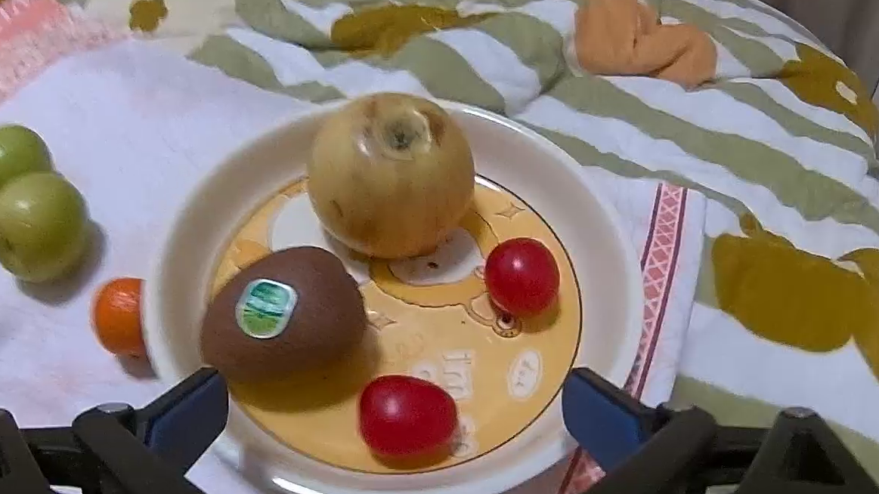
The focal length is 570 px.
Q: To reach the cream plate near (519, 160) in this image, which way should the brown kiwi go vertically?
A: Up.
Q: The green apple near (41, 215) remains still. In the picture, must the brown kiwi travel down or up to get to it?
A: Up.
Q: From the camera's view, to reach the green apple, which way must the cream plate near (519, 160) travel horizontally?
A: Left.
